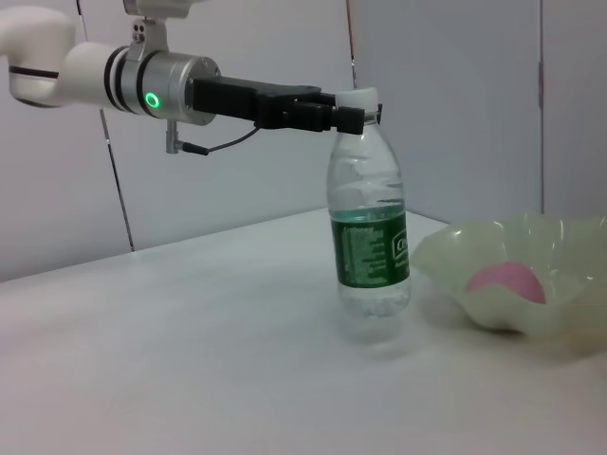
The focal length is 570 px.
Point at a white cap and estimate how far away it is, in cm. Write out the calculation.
Position in the image: (365, 99)
Edges: (336, 100), (377, 100)
Apparent size = 377 − 336 = 41 px
Real size ≈ 3.2 cm
Depth = focal length × real size ÷ apparent size = 570 × 3.2 ÷ 41 = 44.5 cm
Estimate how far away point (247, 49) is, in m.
0.871
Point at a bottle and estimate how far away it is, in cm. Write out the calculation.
Position in the image: (365, 196)
Edges: (354, 91), (379, 317)
Apparent size = √((379 − 354)² + (317 − 91)²) = 227 px
Real size ≈ 18.2 cm
Depth = focal length × real size ÷ apparent size = 570 × 18.2 ÷ 227 = 45.7 cm
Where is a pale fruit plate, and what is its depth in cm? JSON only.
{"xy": [563, 251], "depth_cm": 58.0}
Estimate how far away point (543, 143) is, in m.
0.621
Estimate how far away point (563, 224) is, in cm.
58.9
